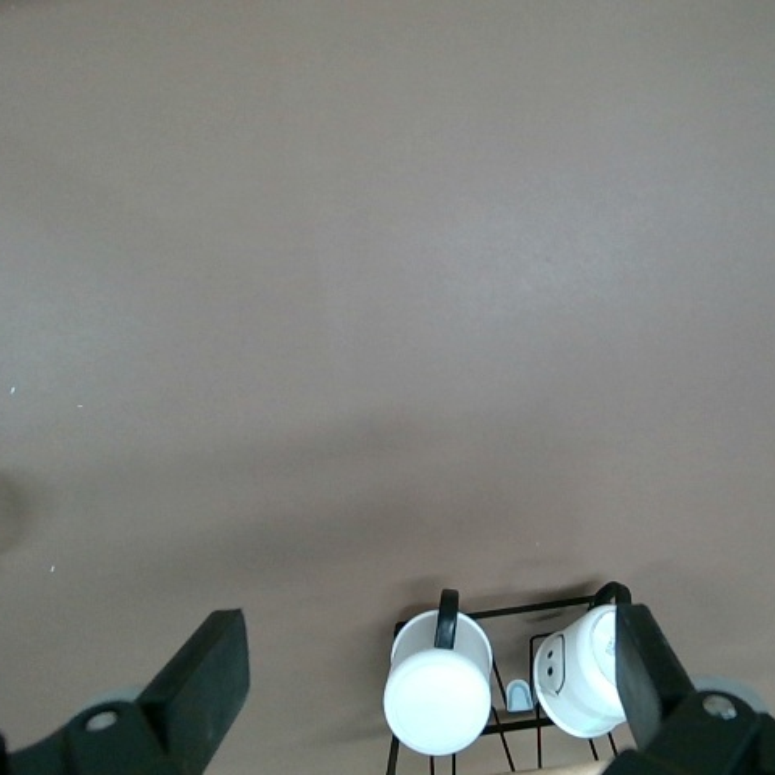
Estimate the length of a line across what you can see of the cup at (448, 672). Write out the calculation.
True size ≈ 8.3 cm
Edges: (389, 672), (490, 672)
Size in pixels = 490 - 389 = 101 px
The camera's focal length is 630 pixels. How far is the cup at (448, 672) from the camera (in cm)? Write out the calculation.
Depth = focal length · true size / size in pixels = 630 · 8.3 / 101 = 51.8 cm
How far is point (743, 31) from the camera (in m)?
0.600
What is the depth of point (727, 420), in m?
0.636
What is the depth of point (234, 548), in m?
0.635
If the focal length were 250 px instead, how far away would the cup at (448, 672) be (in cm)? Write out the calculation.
Depth = focal length · true size / size in pixels = 250 · 8.3 / 101 = 20.5 cm
